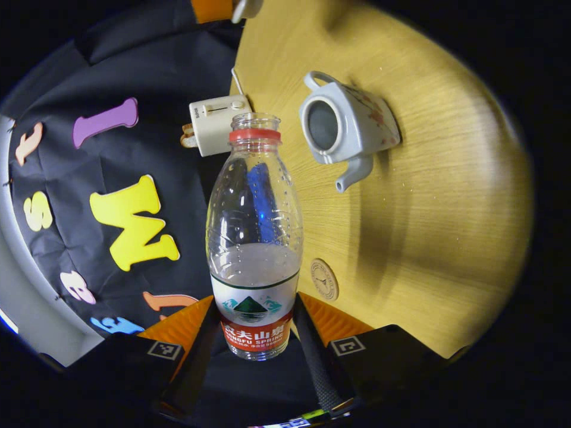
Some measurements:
What's the range from the camera to the uncapped bottle at (254, 238)? Measure in centimeters.
approximately 9.0cm

Estimate the extra distance from the camera to the surface at (140, 293) compared with the surface at (355, 132). Measure in centimeters.
approximately 42.8cm

distance from camera to the surface at (362, 340)? Measure in centimeters.
approximately 6.4cm

delta depth the surface at (379, 315) vs the surface at (394, 246)? Measure in centimeters.
approximately 3.4cm

Between the surface at (318, 135) and the open teapot at (347, 128), what's closest to the camera?
the open teapot at (347, 128)

the camera and the surface at (206, 326) more than 20cm apart?
nope

